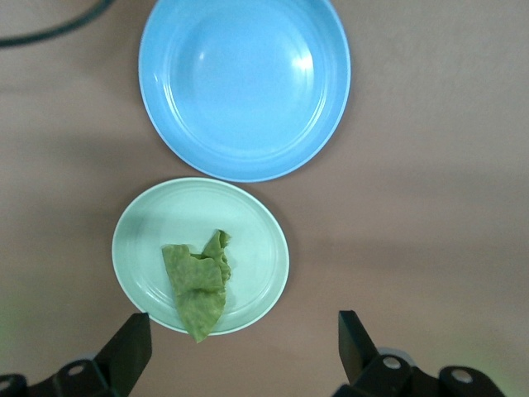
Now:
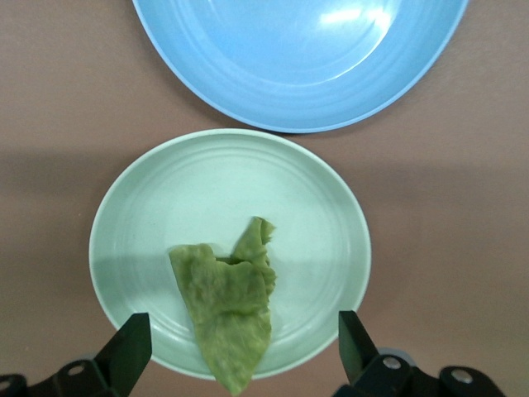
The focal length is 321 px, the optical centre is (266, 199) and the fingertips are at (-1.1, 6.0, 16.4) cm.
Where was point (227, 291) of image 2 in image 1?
[196, 276]
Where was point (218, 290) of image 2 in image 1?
[191, 275]
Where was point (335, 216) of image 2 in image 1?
[270, 232]
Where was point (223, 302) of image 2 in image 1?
[193, 282]
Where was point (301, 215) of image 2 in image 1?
[248, 230]
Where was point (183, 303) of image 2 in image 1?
[169, 281]
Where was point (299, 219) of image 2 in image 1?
[247, 232]
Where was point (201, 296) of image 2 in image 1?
[180, 278]
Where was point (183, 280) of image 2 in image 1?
[170, 267]
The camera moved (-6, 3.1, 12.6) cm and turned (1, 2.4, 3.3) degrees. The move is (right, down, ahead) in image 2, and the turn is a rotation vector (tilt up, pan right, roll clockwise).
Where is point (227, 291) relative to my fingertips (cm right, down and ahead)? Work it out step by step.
Match in image 1: (196, 276)
Lens distortion: small
With the camera's turn undone = (196, 276) rotated by (-1, -2.4, -3.3) degrees = (186, 287)
Disparity in x = 186 - 227 = -41 px
Pixels from centre = 186 - 266 = -80 px
Depth = (focal length * move right - pixels from centre * move ahead) / disparity = (321 * (-6) - (-80) * 12.6) / (-41) = (-1926 - (-1008)) / (-41) = -918 / (-41) = 22.4 cm
Right of the camera = (x - centre x) * depth / focal length = (227 - 266) * 22.4 / 321 = -2.7 cm
Down from the camera = (y - centre y) * depth / focal length = (291 - 199) * 22.4 / 321 = 6.4 cm
Offset = (right, down, depth) - fingertips = (-2.7, 6.4, 22.4) - (-1.1, 6.0, 16.4) = (-1.6, 0.4, 6.0) cm
Between the fingers? no
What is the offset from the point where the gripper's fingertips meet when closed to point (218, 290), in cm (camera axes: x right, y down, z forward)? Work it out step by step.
Match in image 1: (191, 275)
Lens distortion: small
With the camera's turn undone = (191, 275) rotated by (-1, -2.4, -3.3) degrees = (181, 286)
Disparity in x = 181 - 218 = -37 px
Pixels from centre = 181 - 266 = -85 px
Depth = (focal length * move right - pixels from centre * move ahead) / disparity = (321 * (-6) - (-85) * 12.6) / (-37) = (-1926 - (-1071)) / (-37) = -855 / (-37) = 23.1 cm
Right of the camera = (x - centre x) * depth / focal length = (218 - 266) * 23.1 / 321 = -3.5 cm
Down from the camera = (y - centre y) * depth / focal length = (290 - 199) * 23.1 / 321 = 6.5 cm
Offset = (right, down, depth) - fingertips = (-3.5, 6.5, 23.1) - (-1.1, 6.0, 16.4) = (-2.4, 0.5, 6.7) cm
Between the fingers? no
